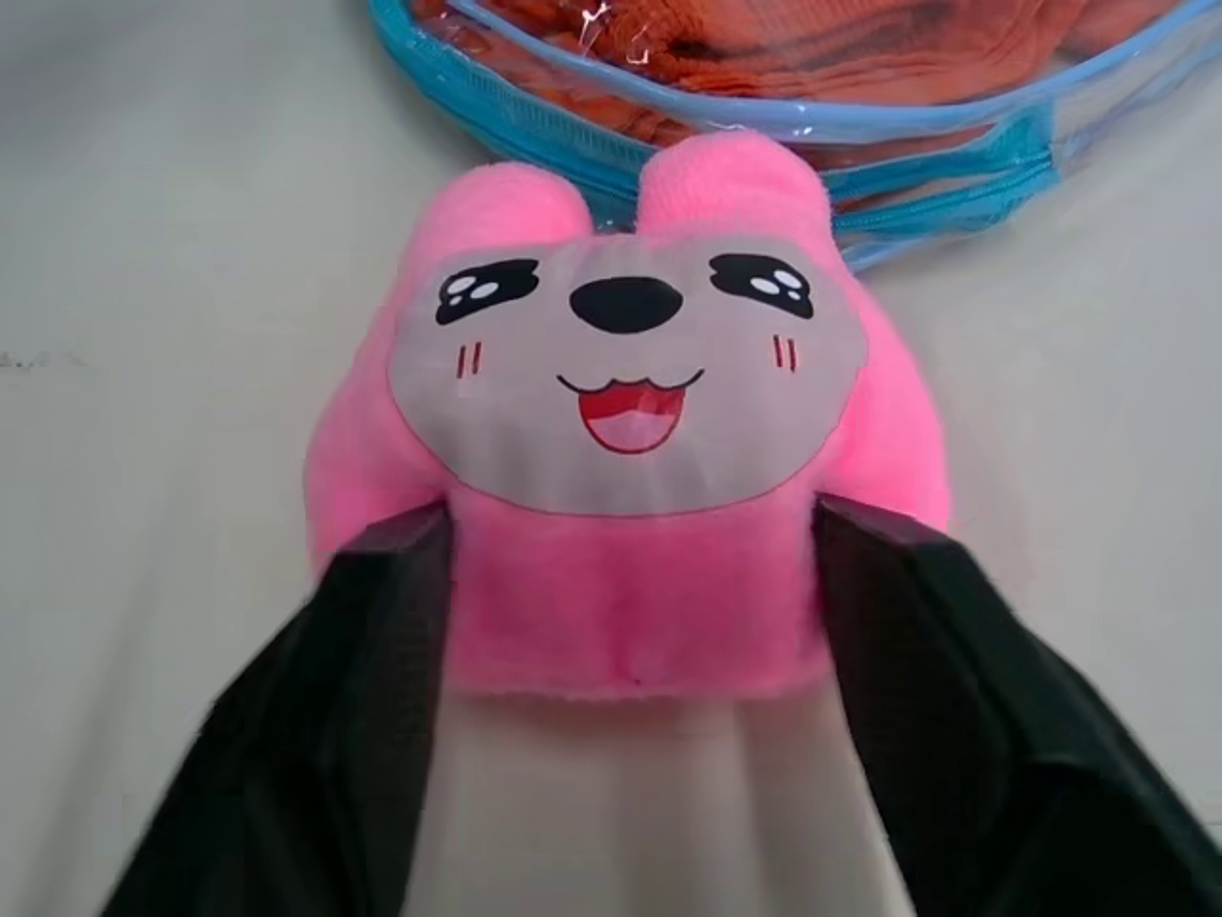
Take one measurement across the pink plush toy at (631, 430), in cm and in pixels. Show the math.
True size ≈ 8.9 cm
Opposite edges: (305, 476), (924, 389)
Size in pixels = sqrt((924 - 305)^2 + (476 - 389)^2) = 625 px
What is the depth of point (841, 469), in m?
0.094
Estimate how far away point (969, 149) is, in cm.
14.8
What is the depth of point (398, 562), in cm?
7.6
